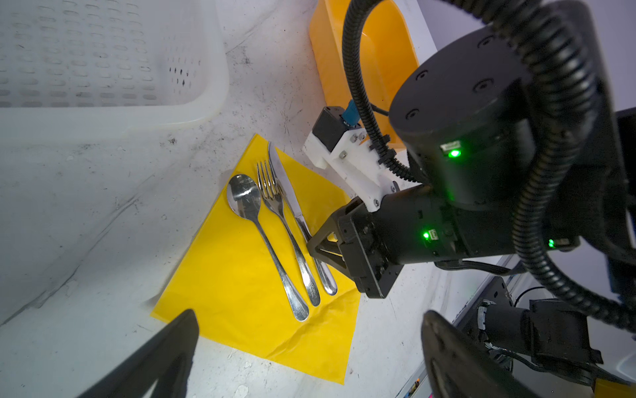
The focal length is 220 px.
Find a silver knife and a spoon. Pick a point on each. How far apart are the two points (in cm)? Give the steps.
Silver knife: pixel (325, 275), depth ≈ 26.8 cm
Spoon: pixel (243, 194), depth ≈ 23.4 cm
Offset across the image ≈ 12.6 cm
Depth offset = 26.8 − 23.4 = 3.4 cm
Straight-line distance = √(offset across the image² + depth offset²) = √(12.6² + 3.4²) = 13.1 cm
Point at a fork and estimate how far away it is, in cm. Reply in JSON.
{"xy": [270, 191], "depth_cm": 26.0}
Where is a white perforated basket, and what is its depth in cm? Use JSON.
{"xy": [109, 68], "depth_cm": 20.8}
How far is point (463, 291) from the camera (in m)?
0.39
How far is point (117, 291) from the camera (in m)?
0.18
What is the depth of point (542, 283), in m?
0.10
